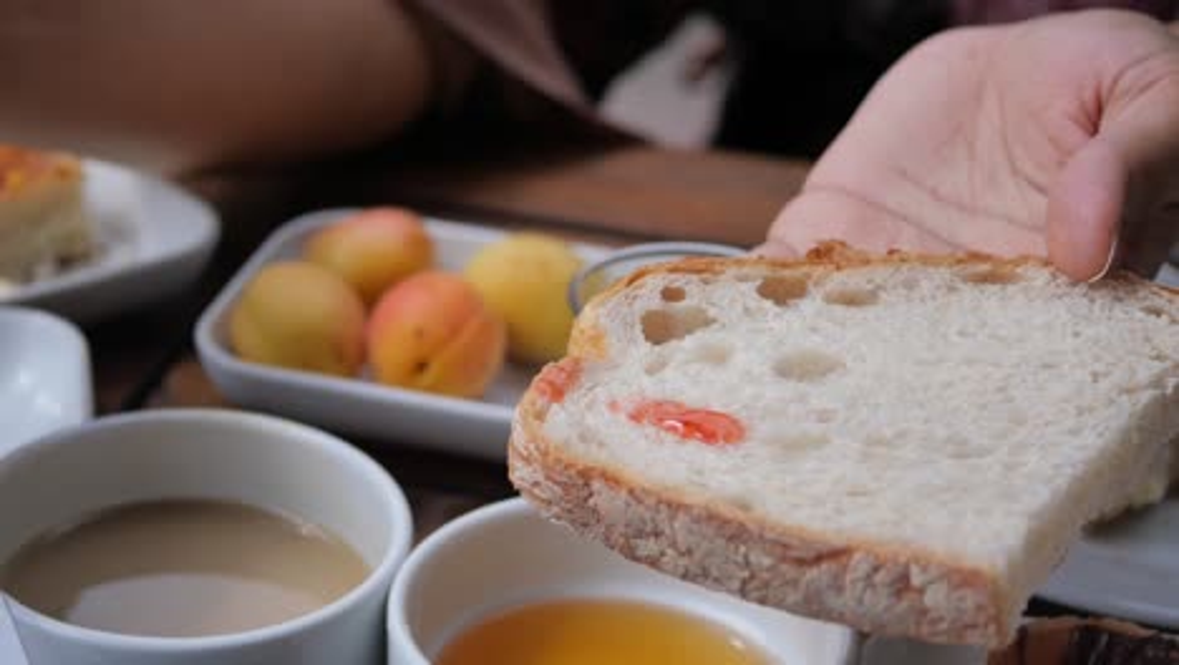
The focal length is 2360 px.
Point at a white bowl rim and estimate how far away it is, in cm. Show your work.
Pixel: (648, 255)
Edges: (570, 280), (744, 250)
Span in pixels = sqrt((744 - 570)^2 + (280 - 250)^2) = 177 px
Actual span: about 6.0 cm
Depth = focal length * actual span / span in pixels = 2360 * 6.0 / 177 = 80.0 cm
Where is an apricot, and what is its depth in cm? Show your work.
Pixel: (437, 336)
Edges: (371, 316), (502, 358)
Span in pixels = sqrt((502 - 371)^2 + (358 - 316)^2) = 138 px
Actual span: about 4.6 cm
Depth = focal length * actual span / span in pixels = 2360 * 4.6 / 138 = 78.7 cm
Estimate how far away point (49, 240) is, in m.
0.889
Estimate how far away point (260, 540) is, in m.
0.688
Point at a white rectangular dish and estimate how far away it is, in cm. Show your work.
Pixel: (356, 391)
Edges: (200, 331), (522, 391)
Span in pixels = sqrt((522 - 200)^2 + (391 - 331)^2) = 328 px
Actual span: about 10.7 cm
Depth = focal length * actual span / span in pixels = 2360 * 10.7 / 328 = 77.0 cm
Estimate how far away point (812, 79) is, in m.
1.051
